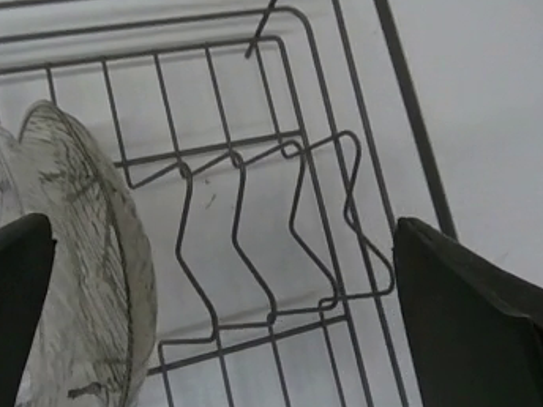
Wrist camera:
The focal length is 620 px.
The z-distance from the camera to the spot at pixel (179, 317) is thirty-five centimetres.
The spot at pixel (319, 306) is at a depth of thirty-seven centimetres.
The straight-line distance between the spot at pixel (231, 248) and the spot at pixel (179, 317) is five centimetres.
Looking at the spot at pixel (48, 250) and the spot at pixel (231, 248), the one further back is the spot at pixel (231, 248).
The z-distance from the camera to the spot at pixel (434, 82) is forty-two centimetres.
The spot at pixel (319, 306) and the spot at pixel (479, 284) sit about twenty-seven centimetres from each other.
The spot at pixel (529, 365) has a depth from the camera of eight centimetres.
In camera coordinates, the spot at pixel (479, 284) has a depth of ten centimetres.
